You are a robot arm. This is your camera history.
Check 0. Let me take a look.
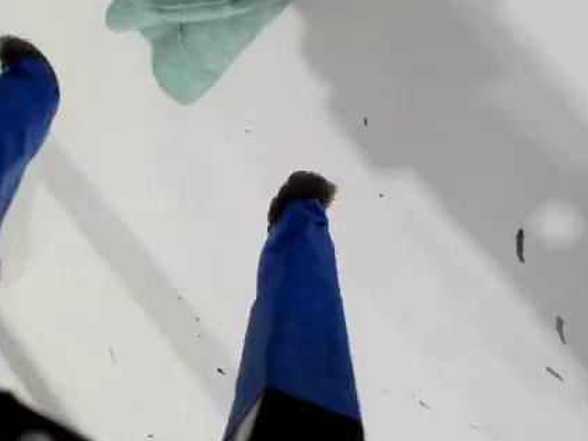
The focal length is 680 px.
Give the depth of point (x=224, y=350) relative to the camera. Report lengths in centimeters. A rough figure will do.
32 cm

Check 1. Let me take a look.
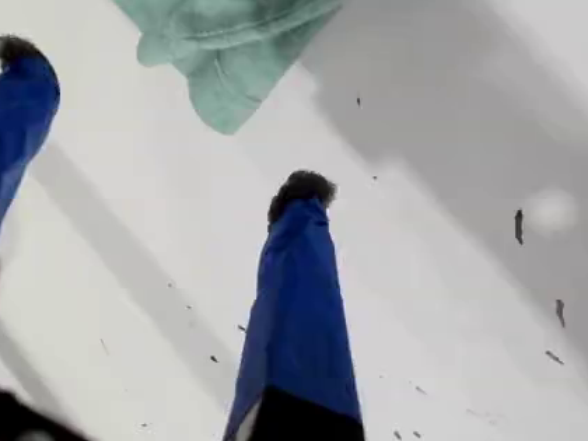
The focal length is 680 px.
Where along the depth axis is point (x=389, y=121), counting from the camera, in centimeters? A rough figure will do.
21 cm

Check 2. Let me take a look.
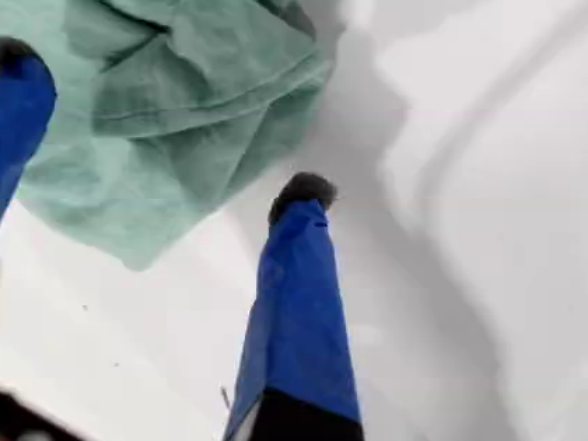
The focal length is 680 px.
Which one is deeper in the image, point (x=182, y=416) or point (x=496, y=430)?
Point (x=182, y=416)

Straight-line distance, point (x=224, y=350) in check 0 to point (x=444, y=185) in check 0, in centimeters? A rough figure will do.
15 cm

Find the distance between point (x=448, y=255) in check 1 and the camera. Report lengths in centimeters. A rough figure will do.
22 cm

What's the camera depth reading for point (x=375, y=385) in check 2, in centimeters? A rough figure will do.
22 cm

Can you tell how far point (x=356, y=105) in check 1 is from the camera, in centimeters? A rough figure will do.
22 cm

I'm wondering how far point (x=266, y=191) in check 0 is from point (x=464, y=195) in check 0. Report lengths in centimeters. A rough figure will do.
8 cm

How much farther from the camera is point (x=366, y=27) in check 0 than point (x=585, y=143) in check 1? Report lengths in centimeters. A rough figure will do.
3 cm

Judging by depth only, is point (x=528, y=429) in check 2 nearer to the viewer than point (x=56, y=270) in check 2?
Yes

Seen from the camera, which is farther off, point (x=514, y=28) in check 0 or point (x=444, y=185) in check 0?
Point (x=444, y=185) in check 0

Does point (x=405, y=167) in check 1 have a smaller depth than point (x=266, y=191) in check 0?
Yes

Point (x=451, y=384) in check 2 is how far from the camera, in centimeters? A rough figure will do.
20 cm

